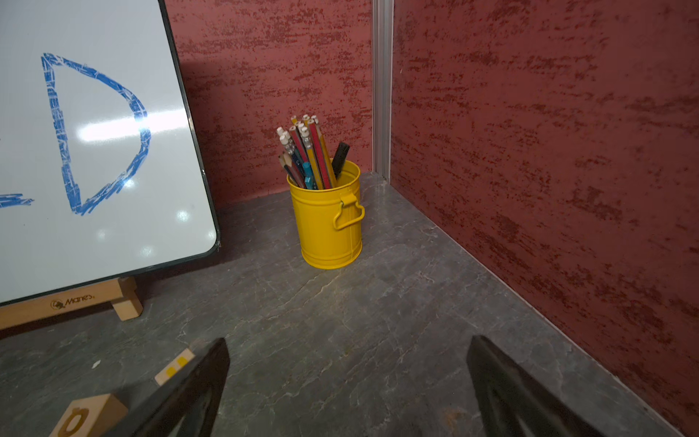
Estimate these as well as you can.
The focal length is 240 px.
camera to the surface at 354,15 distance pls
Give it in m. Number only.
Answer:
0.467
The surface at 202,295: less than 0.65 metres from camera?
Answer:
Yep
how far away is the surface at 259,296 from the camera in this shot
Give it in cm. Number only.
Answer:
30.7
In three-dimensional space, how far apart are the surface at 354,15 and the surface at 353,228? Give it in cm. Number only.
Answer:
39.9
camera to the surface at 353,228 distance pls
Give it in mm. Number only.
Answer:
320
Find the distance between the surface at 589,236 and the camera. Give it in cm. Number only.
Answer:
24.5
